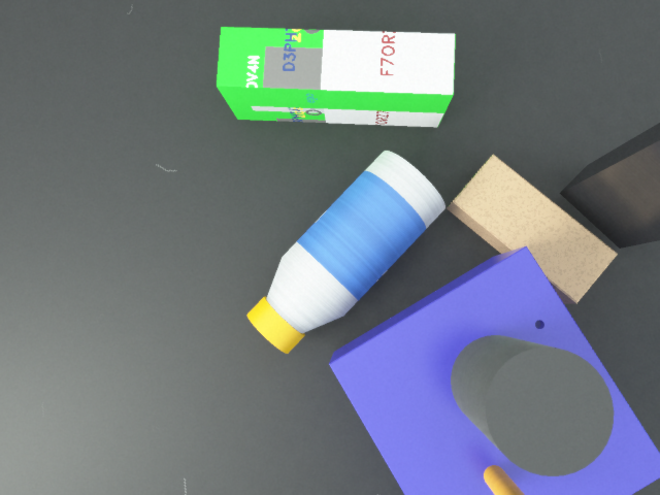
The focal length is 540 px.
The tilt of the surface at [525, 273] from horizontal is 0°.
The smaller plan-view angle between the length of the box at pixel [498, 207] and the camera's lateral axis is 41°.
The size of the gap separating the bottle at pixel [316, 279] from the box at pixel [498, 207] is 0.006 m.
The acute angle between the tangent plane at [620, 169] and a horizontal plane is 90°.
